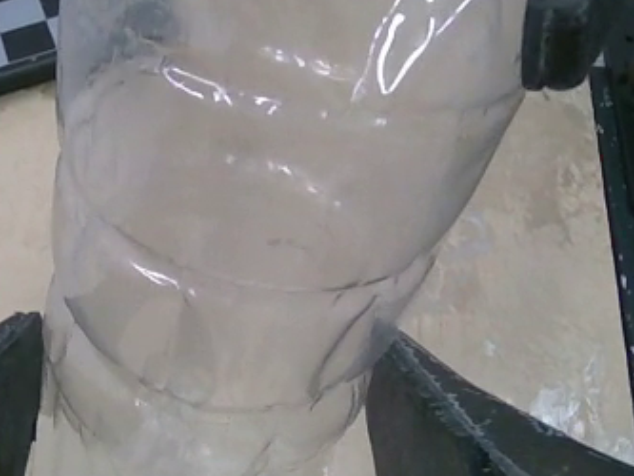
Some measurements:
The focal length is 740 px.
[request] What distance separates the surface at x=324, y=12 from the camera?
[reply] 0.074m
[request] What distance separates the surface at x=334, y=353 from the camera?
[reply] 0.101m
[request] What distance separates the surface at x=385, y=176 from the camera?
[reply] 0.083m
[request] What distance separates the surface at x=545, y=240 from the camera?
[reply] 0.451m
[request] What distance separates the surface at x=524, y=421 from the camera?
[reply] 0.101m
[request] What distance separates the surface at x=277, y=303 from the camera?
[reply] 0.092m
